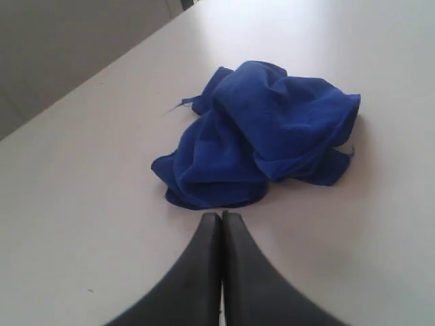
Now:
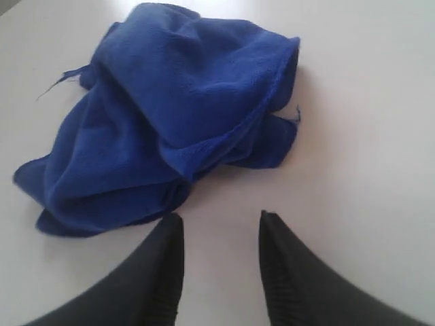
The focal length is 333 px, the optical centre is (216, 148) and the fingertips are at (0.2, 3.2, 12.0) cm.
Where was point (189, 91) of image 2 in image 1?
[280, 127]
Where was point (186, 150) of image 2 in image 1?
[273, 163]
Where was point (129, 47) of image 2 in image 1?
[241, 94]
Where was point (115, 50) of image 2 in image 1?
[230, 94]
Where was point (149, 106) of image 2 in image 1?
[250, 133]
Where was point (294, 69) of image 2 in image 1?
[354, 119]
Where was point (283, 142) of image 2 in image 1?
[337, 169]
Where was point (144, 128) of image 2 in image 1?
[242, 146]
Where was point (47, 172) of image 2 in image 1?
[176, 164]
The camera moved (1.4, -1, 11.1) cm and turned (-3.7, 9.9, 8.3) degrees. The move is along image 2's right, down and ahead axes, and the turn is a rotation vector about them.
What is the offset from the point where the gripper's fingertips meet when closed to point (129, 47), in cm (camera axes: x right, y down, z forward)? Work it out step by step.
Match in image 1: (241, 94)
Lens distortion: small
With the camera's turn undone = (241, 94) rotated by (3.7, -9.9, -8.3) degrees = (174, 73)
Shift in x = 174 - 129 = 45 px
Pixels from centre = 174 - 216 = -42 px
Depth = (focal length · move right - pixels from centre · move ahead) / shift = (333 · 1.4 - (-42) · 11.1) / 45 = (466.2 - (-466.2)) / 45 = 932.4 / 45 = 20.7 cm
Right of the camera = (x - centre x) · depth / focal length = (129 - 216) · 20.7 / 333 = -5.4 cm
Down from the camera = (y - centre y) · depth / focal length = (47 - 148) · 20.7 / 333 = -6.3 cm
From the fingertips = (right, down, depth) - fingertips = (-5.4, -6.3, 20.7) - (0.2, 3.2, 12.0) = (-5.6, -9.5, 8.7) cm
Between the fingers? no
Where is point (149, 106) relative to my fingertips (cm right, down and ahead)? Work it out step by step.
Match in image 1: (250, 133)
Lens distortion: small
With the camera's turn undone = (250, 133) rotated by (3.7, -9.9, -8.3) degrees = (188, 111)
Shift in x = 188 - 149 = 39 px
Pixels from centre = 188 - 216 = -28 px
Depth = (focal length · move right - pixels from centre · move ahead) / shift = (333 · 1.4 - (-28) · 11.1) / 39 = (466.2 - (-310.8)) / 39 = 777 / 39 = 19.9 cm
Right of the camera = (x - centre x) · depth / focal length = (149 - 216) · 19.9 / 333 = -4.0 cm
Down from the camera = (y - centre y) · depth / focal length = (106 - 148) · 19.9 / 333 = -2.5 cm
From the fingertips = (right, down, depth) - fingertips = (-4.0, -2.5, 19.9) - (0.2, 3.2, 12.0) = (-4.2, -5.7, 7.9) cm
Between the fingers? no
